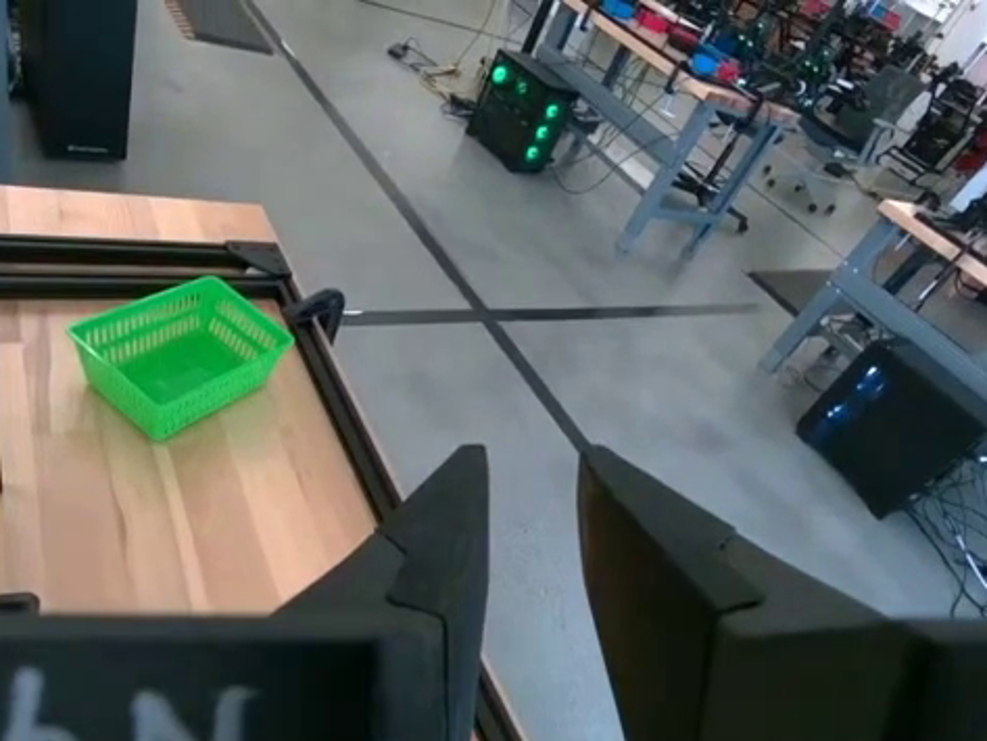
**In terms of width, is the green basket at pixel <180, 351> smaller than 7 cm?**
no

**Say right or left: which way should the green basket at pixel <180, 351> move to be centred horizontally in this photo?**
right

